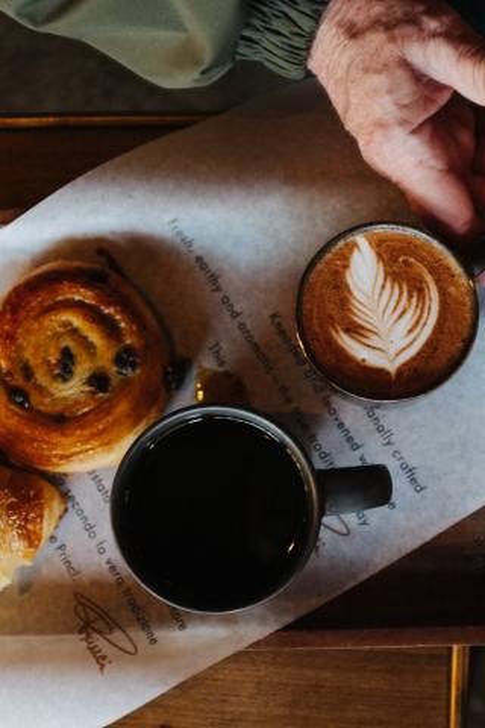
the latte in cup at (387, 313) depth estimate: 55.9 cm.
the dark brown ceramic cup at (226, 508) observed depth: 54.8 cm.
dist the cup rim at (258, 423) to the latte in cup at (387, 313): 7.6 cm.
